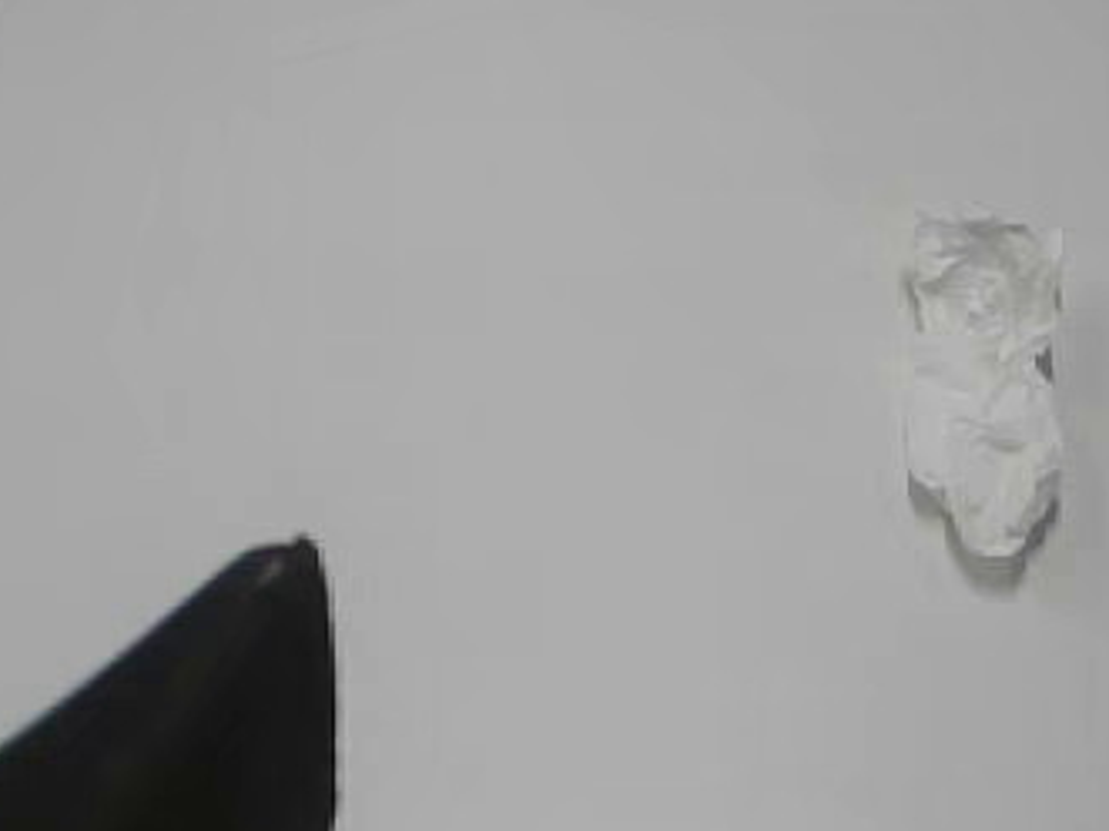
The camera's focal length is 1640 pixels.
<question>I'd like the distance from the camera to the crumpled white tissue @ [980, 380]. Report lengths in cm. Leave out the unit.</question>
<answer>40.6</answer>
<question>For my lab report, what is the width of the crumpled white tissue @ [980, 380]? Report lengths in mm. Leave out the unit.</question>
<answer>36</answer>
